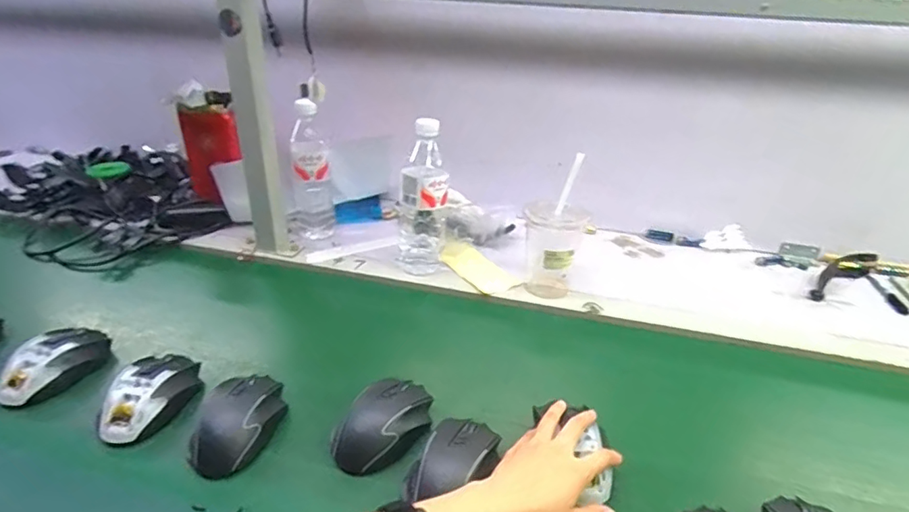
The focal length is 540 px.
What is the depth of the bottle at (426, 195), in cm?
79.8
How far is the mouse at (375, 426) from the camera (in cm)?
53.7
